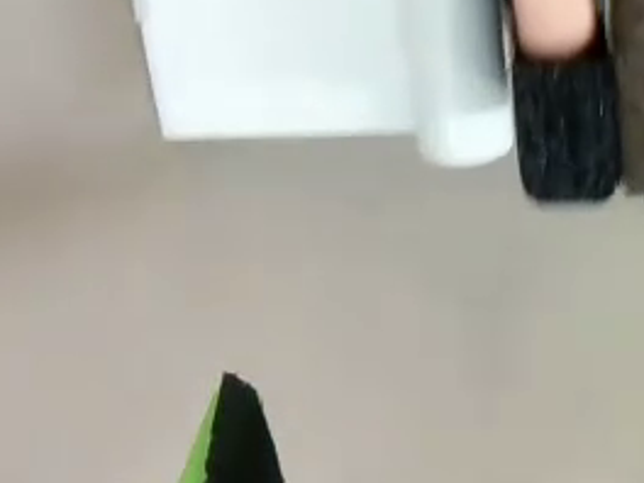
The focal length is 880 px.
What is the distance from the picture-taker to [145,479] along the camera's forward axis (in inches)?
12.31

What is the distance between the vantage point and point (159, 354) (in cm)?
30.2

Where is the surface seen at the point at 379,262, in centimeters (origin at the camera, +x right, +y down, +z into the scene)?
(2.2, 0.8, 34.0)

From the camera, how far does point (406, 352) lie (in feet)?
1.184

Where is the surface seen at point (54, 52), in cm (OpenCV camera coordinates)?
(-8.1, -5.4, 25.3)

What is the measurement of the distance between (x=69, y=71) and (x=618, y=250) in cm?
28.1

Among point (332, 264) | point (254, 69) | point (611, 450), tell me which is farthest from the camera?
point (611, 450)

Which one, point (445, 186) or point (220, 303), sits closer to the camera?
point (220, 303)

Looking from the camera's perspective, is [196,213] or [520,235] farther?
[520,235]

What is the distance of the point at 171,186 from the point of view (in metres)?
0.286

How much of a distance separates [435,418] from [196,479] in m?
0.272

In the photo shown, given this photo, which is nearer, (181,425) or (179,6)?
(179,6)

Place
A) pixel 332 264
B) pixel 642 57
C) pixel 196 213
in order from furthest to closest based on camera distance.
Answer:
pixel 642 57 > pixel 332 264 > pixel 196 213

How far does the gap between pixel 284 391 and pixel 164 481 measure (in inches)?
2.25

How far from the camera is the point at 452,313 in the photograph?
36.9 centimetres

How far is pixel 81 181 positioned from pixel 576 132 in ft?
0.543

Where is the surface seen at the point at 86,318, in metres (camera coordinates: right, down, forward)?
(-0.078, 0.026, 0.283)

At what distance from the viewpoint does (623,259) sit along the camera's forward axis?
422 millimetres

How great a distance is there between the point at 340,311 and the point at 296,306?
0.020 meters

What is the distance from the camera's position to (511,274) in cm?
38.1

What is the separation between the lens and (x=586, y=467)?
1.500 feet

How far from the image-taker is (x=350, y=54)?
23.9 centimetres

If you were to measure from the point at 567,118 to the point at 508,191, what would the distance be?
8.26 inches
